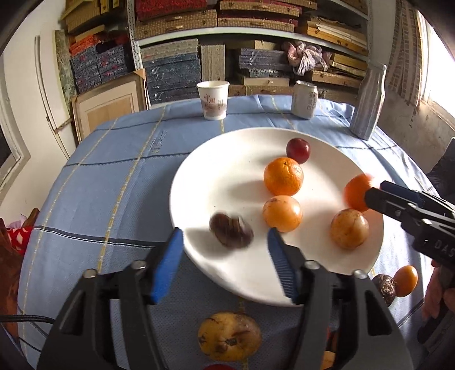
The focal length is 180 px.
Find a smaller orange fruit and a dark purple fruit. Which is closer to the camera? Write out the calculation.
Smaller orange fruit: at (282, 213), depth: about 15.7 cm
Dark purple fruit: at (231, 234), depth: about 13.4 cm
Comparison: 13.4 < 15.7
Closer: dark purple fruit
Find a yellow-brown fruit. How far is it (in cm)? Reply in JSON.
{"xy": [349, 232], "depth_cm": 13.1}
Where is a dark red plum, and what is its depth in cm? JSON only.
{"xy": [298, 150], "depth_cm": 22.6}
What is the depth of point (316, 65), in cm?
89.3
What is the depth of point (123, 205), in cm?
21.2
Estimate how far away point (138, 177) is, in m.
0.25
